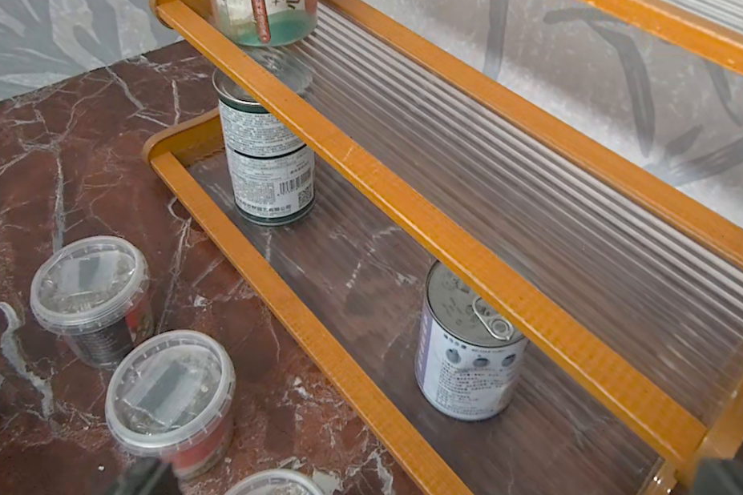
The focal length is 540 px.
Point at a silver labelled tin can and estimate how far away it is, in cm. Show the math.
Location: (469, 340)
Opposite edges: (419, 336), (525, 350)
Apparent span = sqrt((525 - 419)^2 + (350 - 336)^2) = 107 px
Real span ≈ 6.7 cm
Depth = focal length * real span / apparent span = 540 * 6.7 / 107 = 33.8 cm
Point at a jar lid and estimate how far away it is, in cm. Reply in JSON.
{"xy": [175, 380], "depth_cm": 32.8}
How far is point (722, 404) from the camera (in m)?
0.227
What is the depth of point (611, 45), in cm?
54.3
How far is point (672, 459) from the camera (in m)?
0.224
